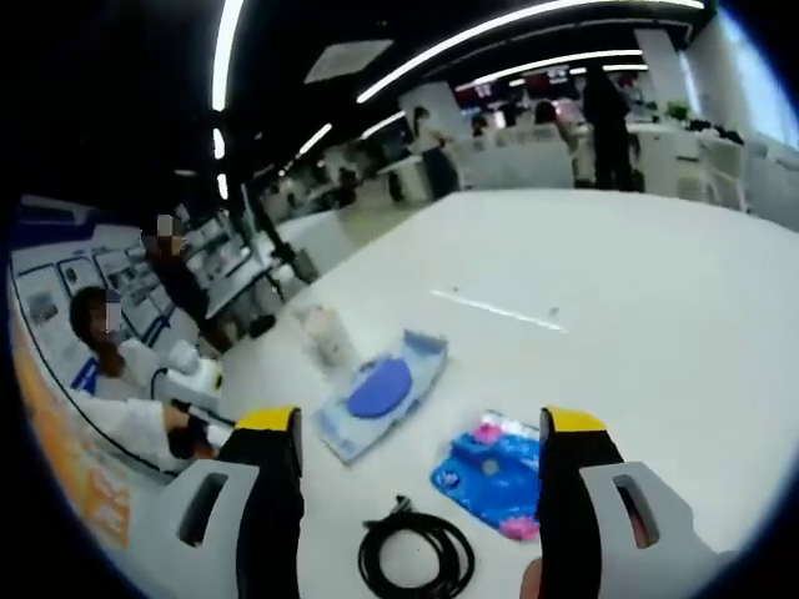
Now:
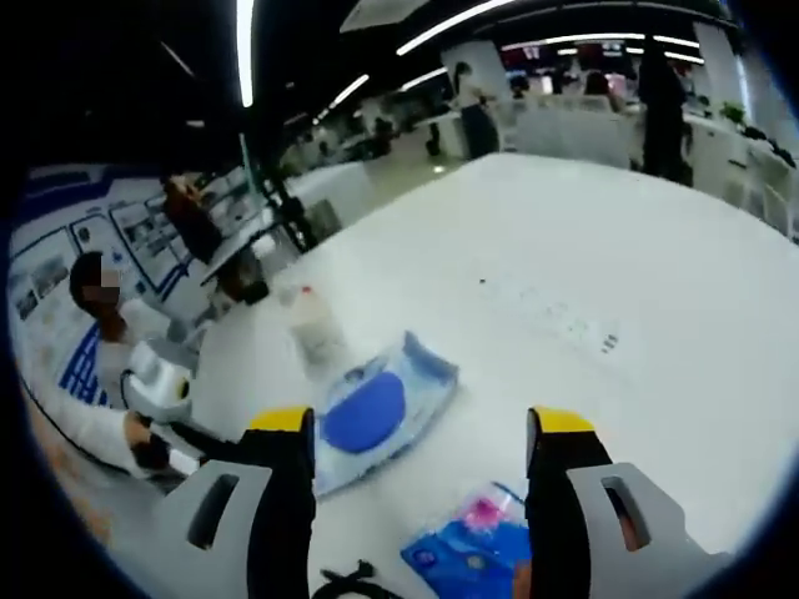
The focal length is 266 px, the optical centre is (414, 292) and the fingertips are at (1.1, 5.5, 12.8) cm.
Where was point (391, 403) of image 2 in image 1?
[400, 378]
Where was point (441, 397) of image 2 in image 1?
[437, 366]
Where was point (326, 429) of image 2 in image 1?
[349, 407]
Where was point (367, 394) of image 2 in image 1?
[380, 376]
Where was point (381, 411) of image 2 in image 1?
[392, 385]
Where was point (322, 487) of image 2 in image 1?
[354, 449]
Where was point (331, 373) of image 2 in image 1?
[345, 371]
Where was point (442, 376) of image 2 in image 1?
[436, 351]
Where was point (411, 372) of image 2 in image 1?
[412, 354]
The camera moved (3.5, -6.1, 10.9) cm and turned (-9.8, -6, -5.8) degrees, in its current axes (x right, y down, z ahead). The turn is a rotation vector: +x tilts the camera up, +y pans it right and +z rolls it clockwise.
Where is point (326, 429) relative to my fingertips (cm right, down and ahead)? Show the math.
Same point in image 1: (349, 407)
Lens distortion: too large to triangulate
Depth ≈ 25.4 cm
Right of the camera ≈ -9.8 cm
Down from the camera ≈ 15.3 cm
From the fingertips = (right, down, depth) - fingertips = (-9.8, 15.3, 25.4) - (1.1, 5.5, 12.8) = (-10.9, 9.8, 12.6) cm
Between the fingers? no
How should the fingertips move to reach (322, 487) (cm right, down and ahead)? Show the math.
Same point in image 1: (354, 449)
Lens distortion: too large to triangulate
Depth ≈ 20.0 cm
Right of the camera ≈ -9.2 cm
Down from the camera ≈ 19.6 cm
From the fingertips = (right, down, depth) - fingertips = (-9.2, 19.6, 20.0) - (1.1, 5.5, 12.8) = (-10.3, 14.1, 7.2) cm
Between the fingers? no
